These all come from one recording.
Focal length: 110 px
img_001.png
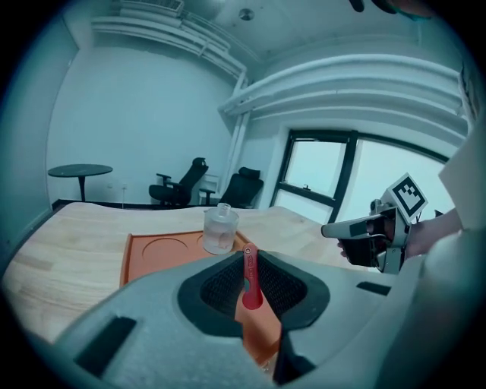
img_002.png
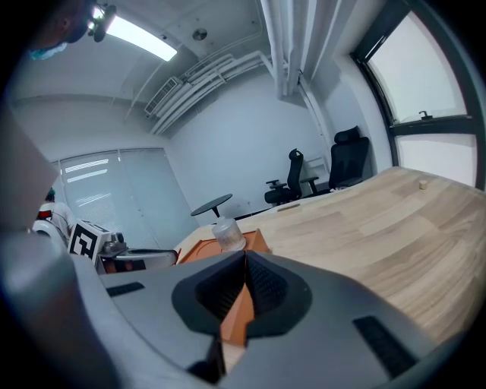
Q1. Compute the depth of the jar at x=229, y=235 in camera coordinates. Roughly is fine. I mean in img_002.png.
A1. 0.3 m.

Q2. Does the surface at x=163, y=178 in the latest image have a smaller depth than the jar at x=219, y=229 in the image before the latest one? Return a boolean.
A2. False

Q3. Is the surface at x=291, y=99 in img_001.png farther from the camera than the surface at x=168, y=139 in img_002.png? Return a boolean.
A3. False

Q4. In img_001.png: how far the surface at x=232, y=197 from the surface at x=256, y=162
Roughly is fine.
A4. 0.7 m.

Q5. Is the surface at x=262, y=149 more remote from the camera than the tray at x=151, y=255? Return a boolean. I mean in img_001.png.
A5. True

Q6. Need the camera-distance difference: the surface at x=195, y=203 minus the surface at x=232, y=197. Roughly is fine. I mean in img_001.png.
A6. 0.5 m.

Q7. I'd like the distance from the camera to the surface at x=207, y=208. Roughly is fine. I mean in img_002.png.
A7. 1.7 m.

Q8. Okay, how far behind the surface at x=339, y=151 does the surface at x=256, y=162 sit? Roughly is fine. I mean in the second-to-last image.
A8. 0.6 m.

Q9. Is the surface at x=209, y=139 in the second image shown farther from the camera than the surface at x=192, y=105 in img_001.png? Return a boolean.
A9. True

